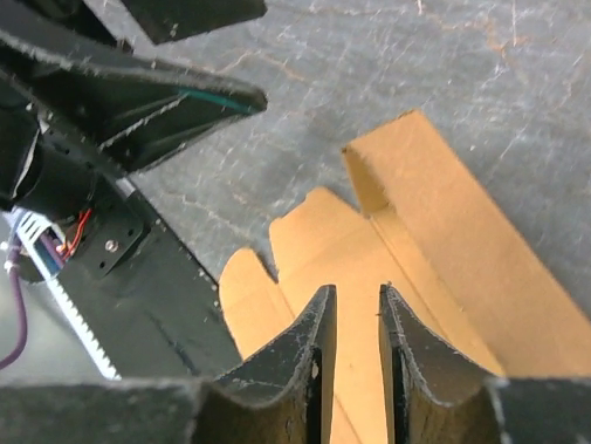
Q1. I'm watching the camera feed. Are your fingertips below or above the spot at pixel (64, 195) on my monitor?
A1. below

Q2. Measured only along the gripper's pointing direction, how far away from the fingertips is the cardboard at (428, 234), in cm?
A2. 7.2 cm

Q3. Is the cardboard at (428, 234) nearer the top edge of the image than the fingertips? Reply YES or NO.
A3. YES

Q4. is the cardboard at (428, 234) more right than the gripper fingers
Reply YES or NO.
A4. YES

